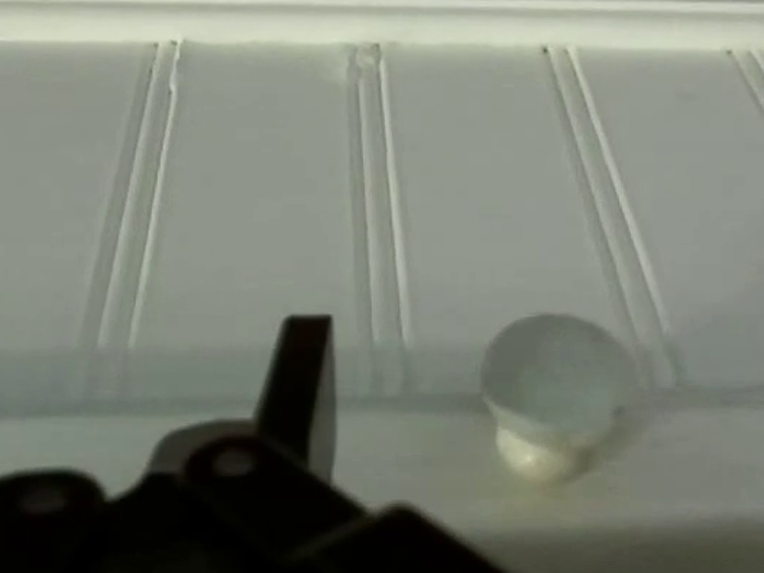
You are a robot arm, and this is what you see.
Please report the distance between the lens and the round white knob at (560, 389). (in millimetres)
approx. 174 millimetres
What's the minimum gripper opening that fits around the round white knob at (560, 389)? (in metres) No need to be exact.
approx. 0.03 metres
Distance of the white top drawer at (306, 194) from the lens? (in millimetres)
approx. 252 millimetres
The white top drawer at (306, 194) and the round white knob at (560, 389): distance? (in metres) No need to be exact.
approx. 0.10 metres
